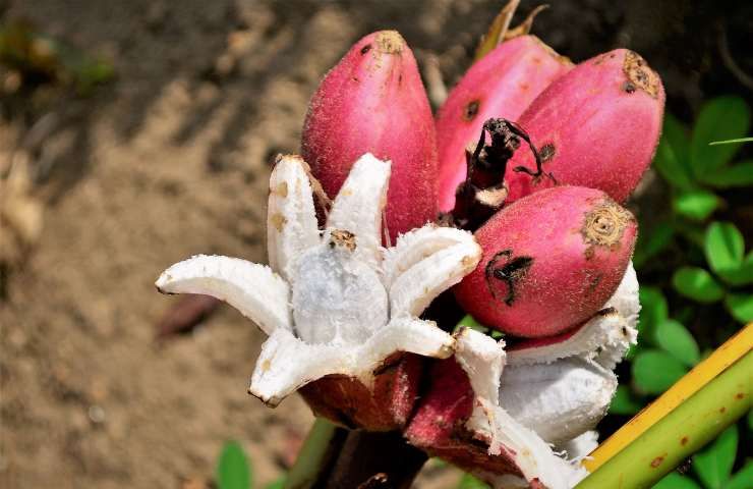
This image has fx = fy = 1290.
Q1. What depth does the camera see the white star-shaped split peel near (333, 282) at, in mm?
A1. 296 millimeters

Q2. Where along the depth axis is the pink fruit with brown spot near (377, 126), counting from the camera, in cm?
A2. 30.4 centimeters

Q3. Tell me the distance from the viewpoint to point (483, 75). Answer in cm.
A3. 33.9 centimeters

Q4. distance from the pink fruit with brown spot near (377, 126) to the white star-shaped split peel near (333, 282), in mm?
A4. 39 millimeters

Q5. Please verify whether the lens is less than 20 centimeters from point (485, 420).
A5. no

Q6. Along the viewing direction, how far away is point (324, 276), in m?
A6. 0.297 meters

